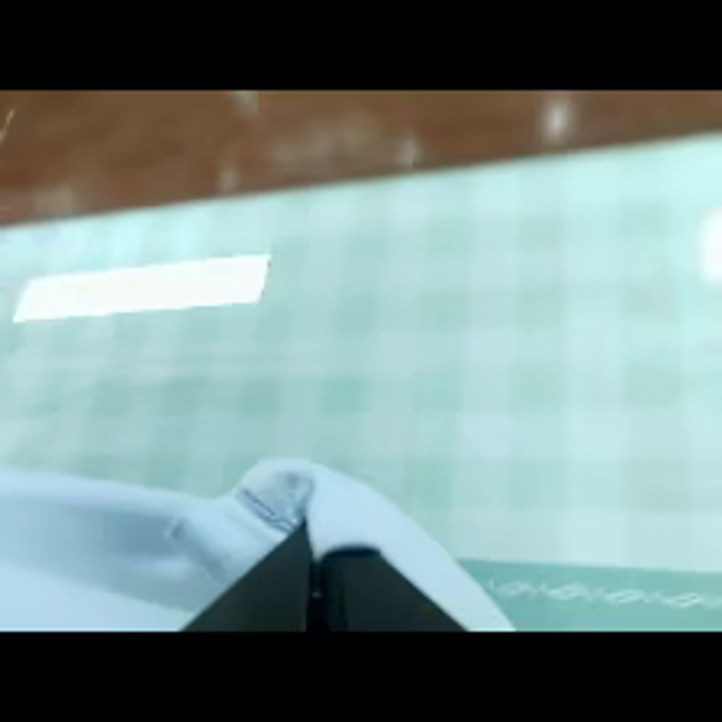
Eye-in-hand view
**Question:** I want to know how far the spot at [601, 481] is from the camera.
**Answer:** 0.506 meters

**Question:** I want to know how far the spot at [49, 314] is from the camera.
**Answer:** 0.766 meters

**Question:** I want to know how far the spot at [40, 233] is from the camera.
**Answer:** 0.824 meters

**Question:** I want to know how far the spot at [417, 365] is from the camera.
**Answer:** 0.594 meters

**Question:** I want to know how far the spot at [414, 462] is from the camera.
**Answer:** 0.560 meters

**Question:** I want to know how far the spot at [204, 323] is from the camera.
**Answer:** 0.687 meters

